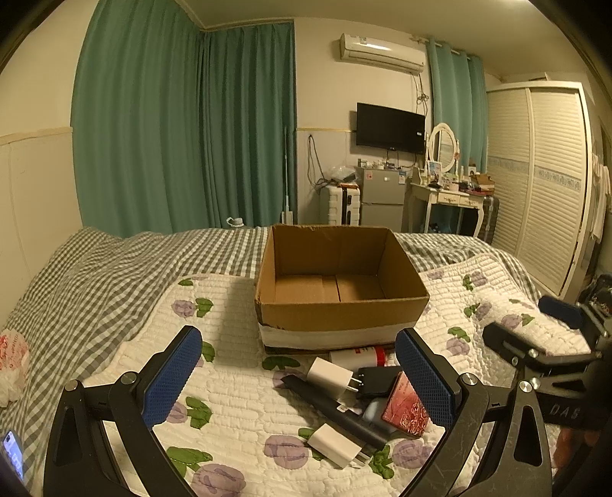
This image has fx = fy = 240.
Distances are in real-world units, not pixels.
[request] how far between the spot at pixel (413, 223) and the spot at pixel (169, 108)
[reply] 8.0 feet.
[request] how far between the spot at pixel (328, 190) and the spot at pixel (400, 205)
[reply] 2.2 feet.
[request] how far between the spot at pixel (354, 253) and the spot at pixel (252, 422)
[reply] 1.1 feet.
[request] What distance separates the spot at pixel (328, 190) from the camera?
[reply] 6.0 feet.
[request] depth from camera for the spot at pixel (400, 205)
[reply] 6.2 feet.
[request] Is the spot at pixel (347, 432) less than 0.42 feet away from where the picture was taken?
[reply] No.
